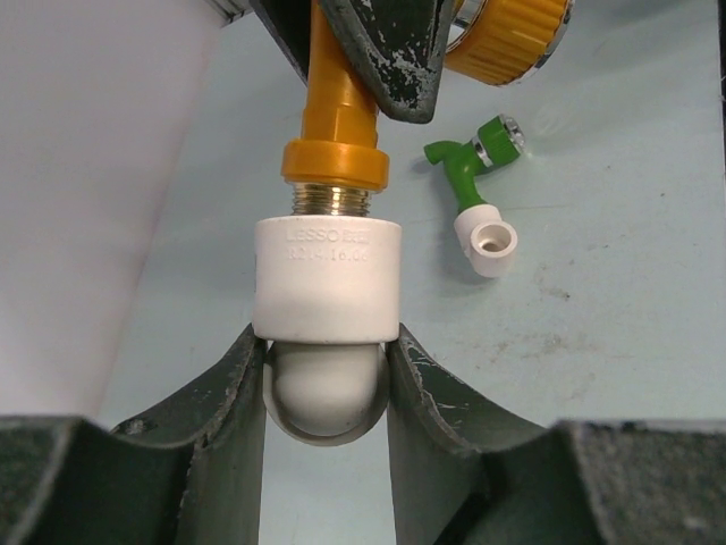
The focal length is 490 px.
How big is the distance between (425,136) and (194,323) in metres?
0.364

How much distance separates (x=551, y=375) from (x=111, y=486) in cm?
35.1

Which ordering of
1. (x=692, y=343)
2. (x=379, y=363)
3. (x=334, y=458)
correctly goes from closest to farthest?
1. (x=379, y=363)
2. (x=692, y=343)
3. (x=334, y=458)

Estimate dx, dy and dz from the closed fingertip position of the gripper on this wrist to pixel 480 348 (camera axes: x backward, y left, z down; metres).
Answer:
(-0.241, -0.102, 0.042)

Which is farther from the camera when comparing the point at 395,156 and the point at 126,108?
the point at 126,108

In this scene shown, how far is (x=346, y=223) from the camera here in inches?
4.40

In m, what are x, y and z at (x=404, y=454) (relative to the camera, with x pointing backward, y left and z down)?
(-0.102, -0.009, 0.038)

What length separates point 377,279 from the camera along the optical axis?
0.377 feet

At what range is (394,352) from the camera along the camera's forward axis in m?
0.120

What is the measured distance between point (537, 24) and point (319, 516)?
0.406m

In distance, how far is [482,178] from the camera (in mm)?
441

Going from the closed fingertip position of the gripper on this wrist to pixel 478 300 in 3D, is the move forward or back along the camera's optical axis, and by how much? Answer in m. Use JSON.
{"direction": "forward", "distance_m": 0.255}

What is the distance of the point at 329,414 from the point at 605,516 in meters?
0.086

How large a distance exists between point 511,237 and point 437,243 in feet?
0.304

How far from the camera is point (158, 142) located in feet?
2.570

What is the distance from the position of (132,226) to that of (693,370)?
72.4 cm

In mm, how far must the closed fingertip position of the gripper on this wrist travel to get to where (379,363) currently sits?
32

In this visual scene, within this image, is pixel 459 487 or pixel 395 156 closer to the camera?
pixel 459 487

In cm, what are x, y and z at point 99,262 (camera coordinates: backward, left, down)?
(-69.9, 39.0, -1.4)

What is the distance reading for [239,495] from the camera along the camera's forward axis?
0.085 m

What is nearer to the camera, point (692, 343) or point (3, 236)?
point (692, 343)

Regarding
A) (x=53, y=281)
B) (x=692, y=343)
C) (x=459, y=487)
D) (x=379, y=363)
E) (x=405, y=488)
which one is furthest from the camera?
(x=53, y=281)

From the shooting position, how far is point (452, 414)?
8.1 cm

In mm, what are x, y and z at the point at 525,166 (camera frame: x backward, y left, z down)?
(-422, -138, -90)

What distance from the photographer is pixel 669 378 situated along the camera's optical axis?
0.314 metres

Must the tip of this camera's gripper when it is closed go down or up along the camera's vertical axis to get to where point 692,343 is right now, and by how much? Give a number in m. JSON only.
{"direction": "down", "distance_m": 0.027}

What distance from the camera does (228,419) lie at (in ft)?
0.257
